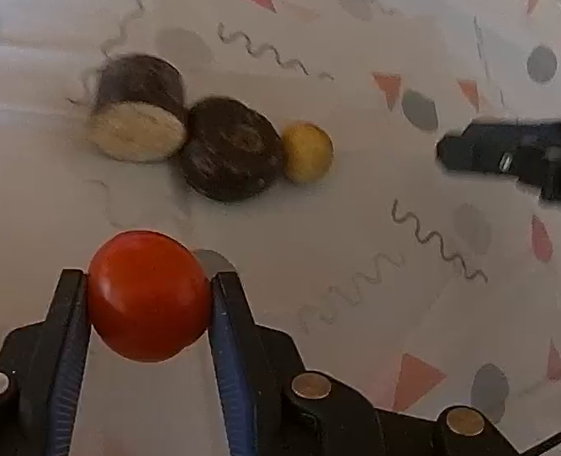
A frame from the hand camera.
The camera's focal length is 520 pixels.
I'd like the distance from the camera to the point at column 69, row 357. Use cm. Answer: About 8.5 centimeters from the camera.
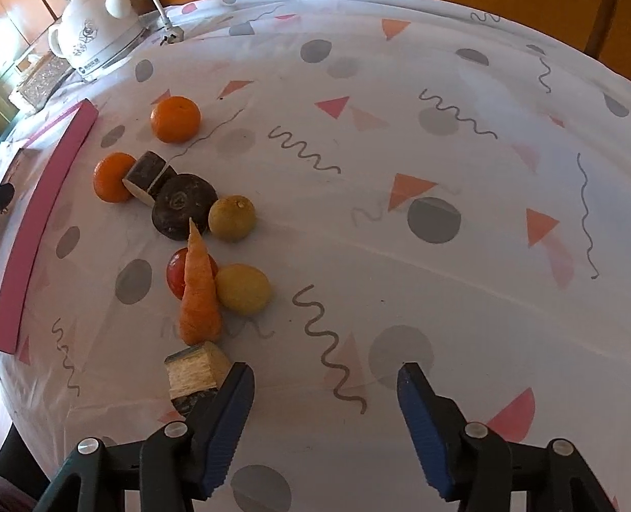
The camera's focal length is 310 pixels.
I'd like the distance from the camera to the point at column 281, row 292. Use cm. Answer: About 16.2 centimeters from the camera.
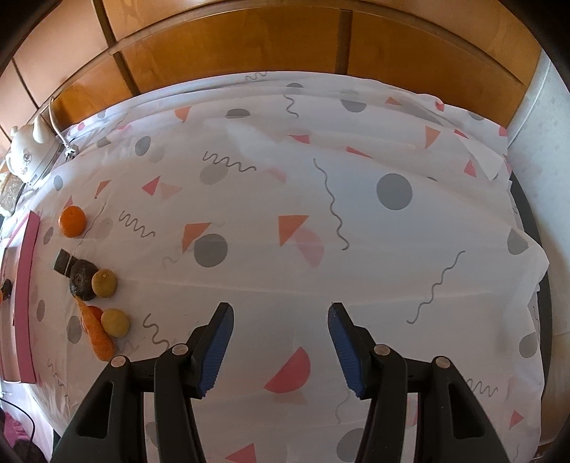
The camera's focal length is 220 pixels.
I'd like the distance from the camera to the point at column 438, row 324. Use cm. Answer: About 13.6 centimeters from the camera.
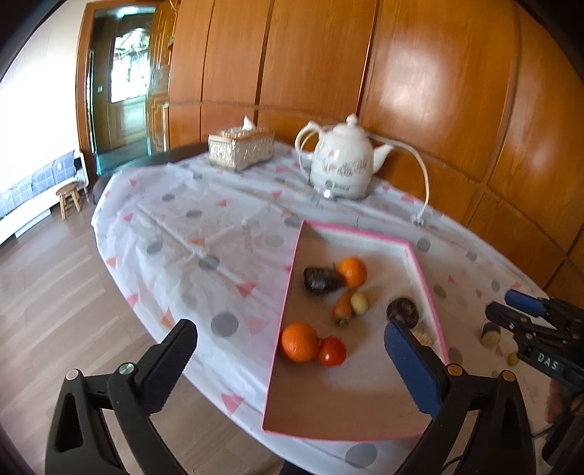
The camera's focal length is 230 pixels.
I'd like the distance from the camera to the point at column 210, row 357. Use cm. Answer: About 21.0 centimeters from the camera.
